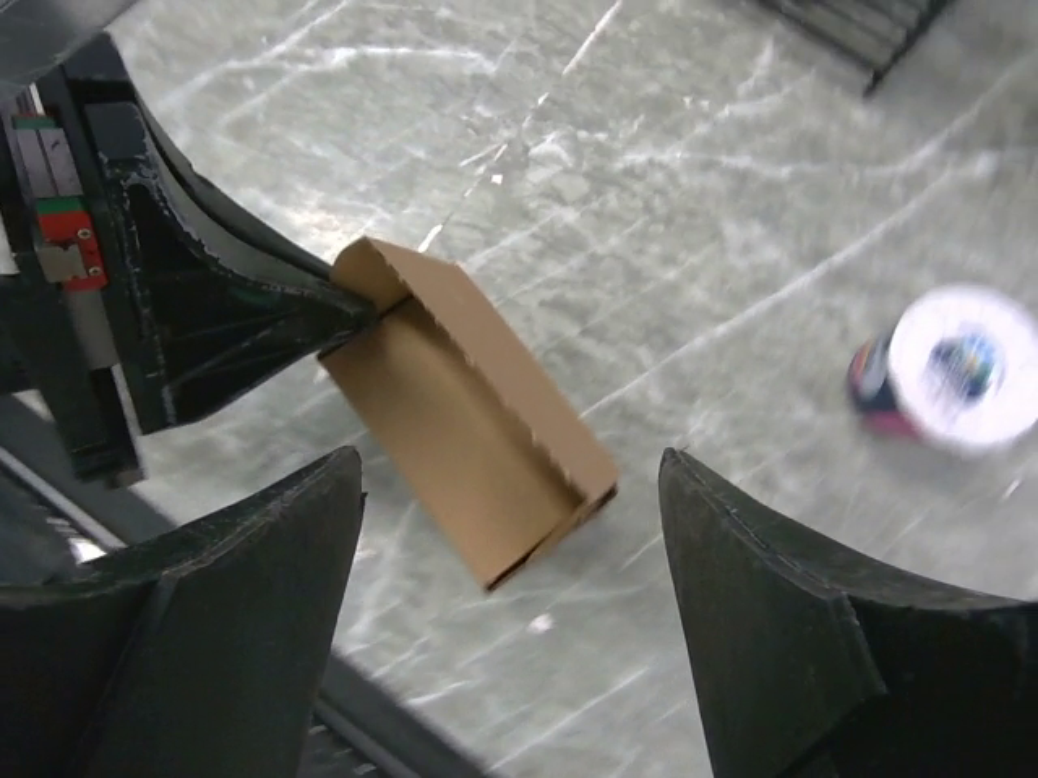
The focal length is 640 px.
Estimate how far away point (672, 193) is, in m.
0.36
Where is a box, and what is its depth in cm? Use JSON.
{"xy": [498, 457], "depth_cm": 23.6}
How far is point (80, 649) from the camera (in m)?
0.06
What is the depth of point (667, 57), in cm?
37.7
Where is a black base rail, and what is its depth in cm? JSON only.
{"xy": [870, 33], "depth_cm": 37.8}
